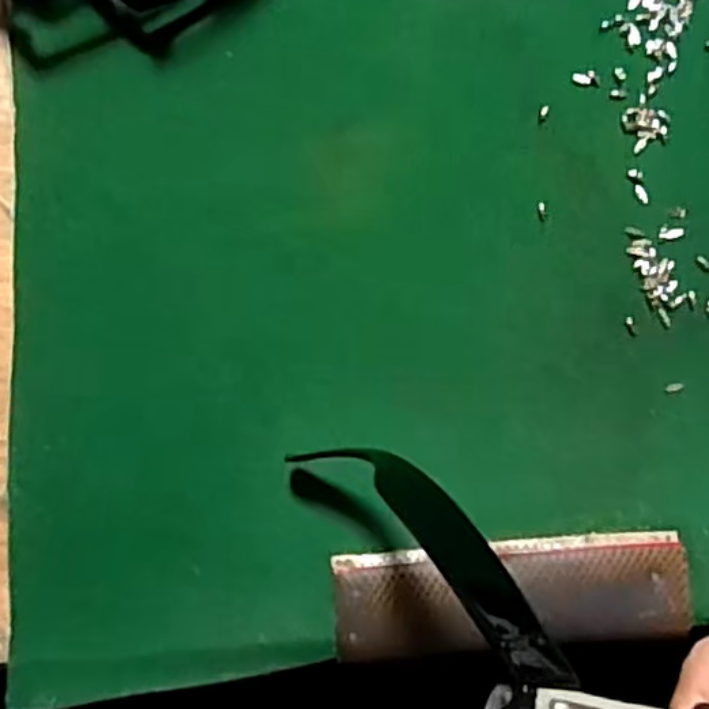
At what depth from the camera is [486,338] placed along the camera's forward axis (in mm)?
287

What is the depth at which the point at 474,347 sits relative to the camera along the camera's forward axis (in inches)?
11.31

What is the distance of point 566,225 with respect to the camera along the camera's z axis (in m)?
0.285

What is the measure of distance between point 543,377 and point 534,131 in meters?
0.088

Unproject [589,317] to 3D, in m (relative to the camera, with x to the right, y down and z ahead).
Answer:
(0.083, -0.013, 0.285)

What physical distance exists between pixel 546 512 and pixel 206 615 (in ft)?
0.388

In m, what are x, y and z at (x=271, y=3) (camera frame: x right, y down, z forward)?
(-0.030, -0.127, 0.292)

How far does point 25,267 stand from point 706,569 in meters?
0.255

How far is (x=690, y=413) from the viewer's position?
0.928 feet

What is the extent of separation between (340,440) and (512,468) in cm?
6.0

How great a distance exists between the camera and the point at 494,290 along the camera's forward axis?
0.286 metres

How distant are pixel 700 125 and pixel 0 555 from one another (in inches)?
11.16

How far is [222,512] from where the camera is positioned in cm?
28.7

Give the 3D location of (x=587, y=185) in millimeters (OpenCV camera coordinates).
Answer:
(83, -60, 285)

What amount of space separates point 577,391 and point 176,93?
0.576 feet

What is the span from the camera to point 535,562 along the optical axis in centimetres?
27.9

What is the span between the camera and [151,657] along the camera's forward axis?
283 mm

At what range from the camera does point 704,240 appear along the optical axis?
283mm
